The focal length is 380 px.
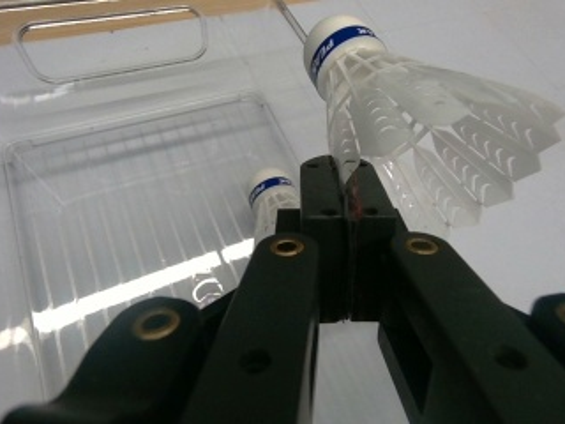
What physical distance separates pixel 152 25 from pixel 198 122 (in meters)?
0.100

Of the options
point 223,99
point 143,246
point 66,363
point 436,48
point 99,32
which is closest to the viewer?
point 66,363

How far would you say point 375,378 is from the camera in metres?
0.183

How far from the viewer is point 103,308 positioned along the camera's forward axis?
0.188 meters

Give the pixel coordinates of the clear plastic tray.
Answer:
(115, 186)

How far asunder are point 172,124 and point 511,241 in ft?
0.736

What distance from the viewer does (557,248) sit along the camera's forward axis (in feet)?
0.754

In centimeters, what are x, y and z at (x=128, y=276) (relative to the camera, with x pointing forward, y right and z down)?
(19.7, -7.6, 3.2)

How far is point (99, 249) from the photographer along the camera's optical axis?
0.202 meters

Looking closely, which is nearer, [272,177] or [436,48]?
[272,177]

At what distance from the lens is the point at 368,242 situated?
0.277ft

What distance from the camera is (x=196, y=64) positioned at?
0.273 m

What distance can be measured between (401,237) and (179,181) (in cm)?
16.9

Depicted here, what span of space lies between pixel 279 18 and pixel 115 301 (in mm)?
244

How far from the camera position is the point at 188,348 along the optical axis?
58mm

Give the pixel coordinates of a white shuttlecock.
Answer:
[415, 113]

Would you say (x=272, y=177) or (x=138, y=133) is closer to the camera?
(x=272, y=177)

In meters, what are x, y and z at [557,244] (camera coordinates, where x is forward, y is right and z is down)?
(0.231, 0.176, 0.021)

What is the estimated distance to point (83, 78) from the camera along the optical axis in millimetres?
256
